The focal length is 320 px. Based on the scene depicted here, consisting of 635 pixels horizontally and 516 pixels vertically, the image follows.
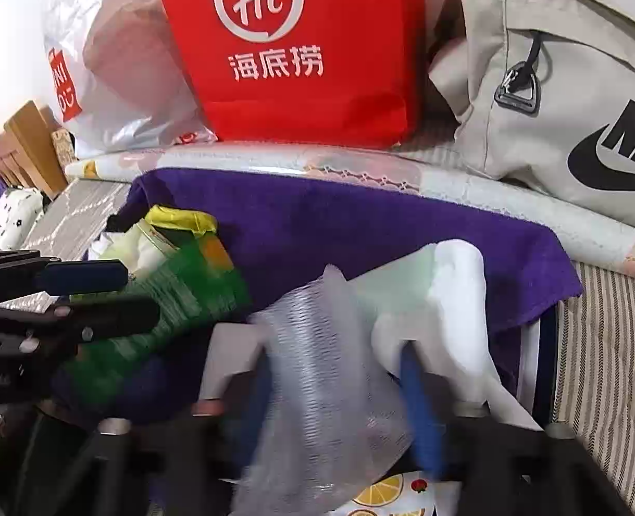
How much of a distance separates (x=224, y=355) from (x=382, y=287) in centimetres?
8.6

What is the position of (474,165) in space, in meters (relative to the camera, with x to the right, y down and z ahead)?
(0.120, -0.072, 0.218)

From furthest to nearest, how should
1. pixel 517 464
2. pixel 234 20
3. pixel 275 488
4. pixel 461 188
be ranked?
1. pixel 234 20
2. pixel 461 188
3. pixel 275 488
4. pixel 517 464

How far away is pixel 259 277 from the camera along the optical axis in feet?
0.71

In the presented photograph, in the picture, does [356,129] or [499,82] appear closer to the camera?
[499,82]

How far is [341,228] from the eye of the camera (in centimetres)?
21.2

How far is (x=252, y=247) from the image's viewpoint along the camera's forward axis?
231 mm

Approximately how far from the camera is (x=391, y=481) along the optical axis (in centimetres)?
12.1

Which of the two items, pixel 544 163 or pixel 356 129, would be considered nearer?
pixel 544 163

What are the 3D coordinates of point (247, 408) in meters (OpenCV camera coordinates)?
(-0.020, 0.042, 0.081)

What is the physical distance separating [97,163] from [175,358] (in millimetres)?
312

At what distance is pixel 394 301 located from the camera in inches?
5.61

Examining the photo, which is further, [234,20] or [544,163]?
[234,20]

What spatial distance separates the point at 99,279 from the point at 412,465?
0.633ft

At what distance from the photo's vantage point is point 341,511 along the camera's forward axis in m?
0.12

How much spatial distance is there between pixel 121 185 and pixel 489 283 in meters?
0.41

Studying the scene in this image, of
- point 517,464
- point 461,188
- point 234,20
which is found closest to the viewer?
point 517,464

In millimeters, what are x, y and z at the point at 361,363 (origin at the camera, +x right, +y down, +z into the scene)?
(18, 45, 130)

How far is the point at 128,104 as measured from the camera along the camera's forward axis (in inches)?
11.14

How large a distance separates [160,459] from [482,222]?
0.640 feet

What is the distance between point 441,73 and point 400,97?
1.60 inches

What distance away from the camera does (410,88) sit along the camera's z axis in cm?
22.9

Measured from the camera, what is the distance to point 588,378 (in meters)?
0.13
